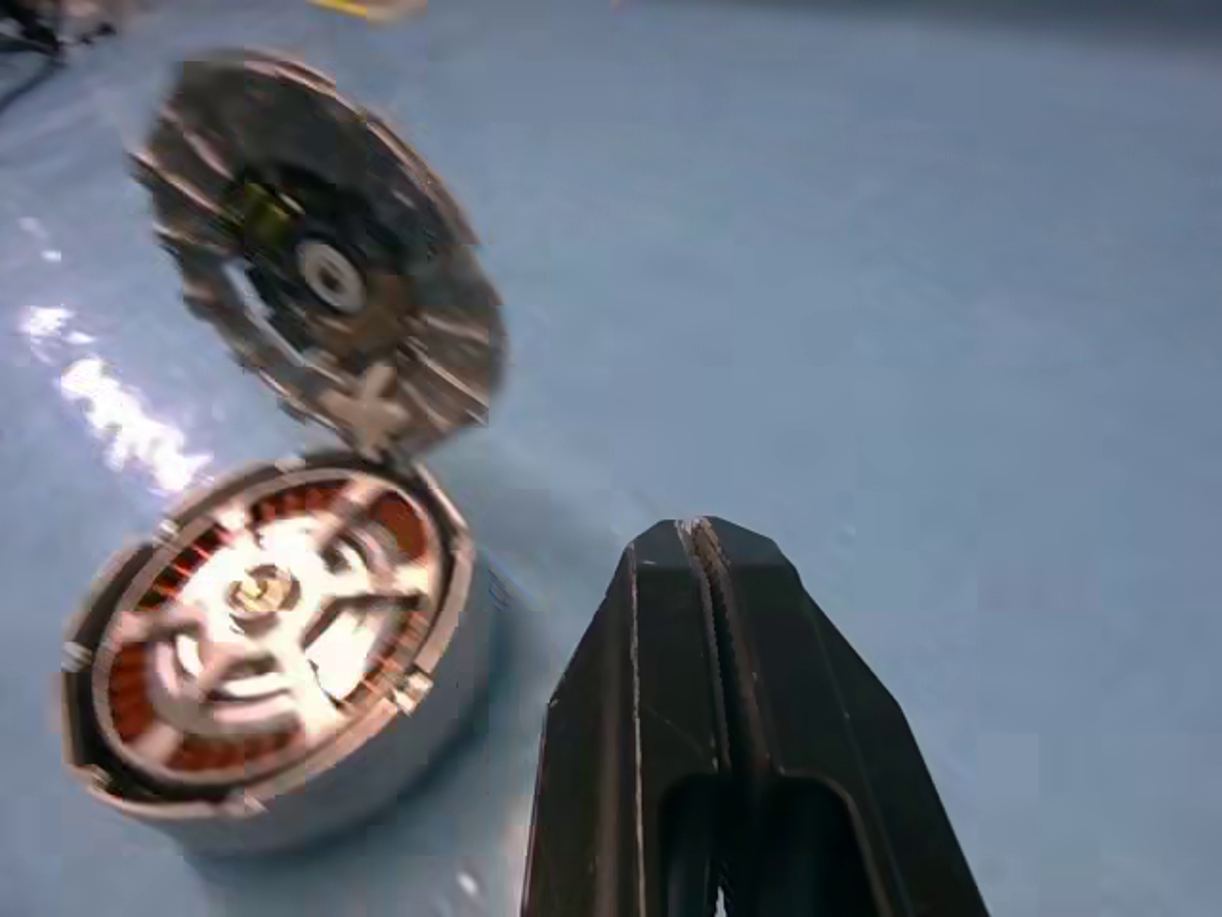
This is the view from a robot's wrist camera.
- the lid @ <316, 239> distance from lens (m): 0.165
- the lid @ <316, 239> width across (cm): 9.2
